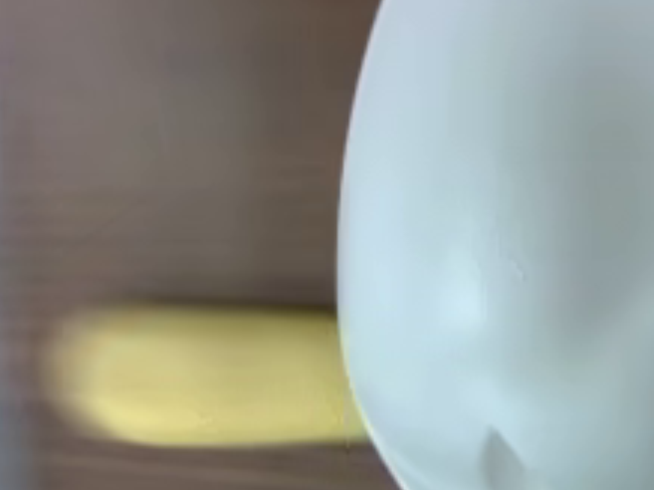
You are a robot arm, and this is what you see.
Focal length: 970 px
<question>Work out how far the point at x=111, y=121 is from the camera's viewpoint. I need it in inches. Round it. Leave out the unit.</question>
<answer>6</answer>
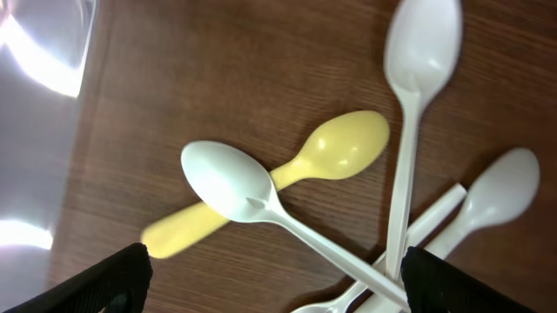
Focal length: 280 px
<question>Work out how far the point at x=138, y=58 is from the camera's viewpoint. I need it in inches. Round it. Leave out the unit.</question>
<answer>6</answer>
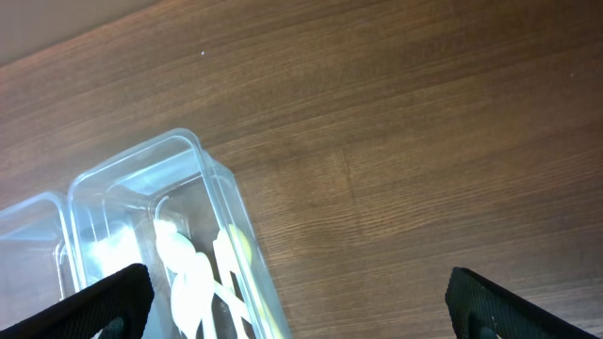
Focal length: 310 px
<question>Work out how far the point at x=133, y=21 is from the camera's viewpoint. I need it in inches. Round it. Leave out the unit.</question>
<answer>17</answer>
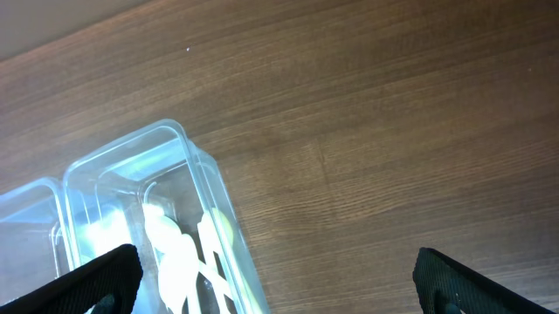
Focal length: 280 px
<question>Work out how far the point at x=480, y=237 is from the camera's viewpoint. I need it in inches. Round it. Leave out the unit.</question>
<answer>11</answer>
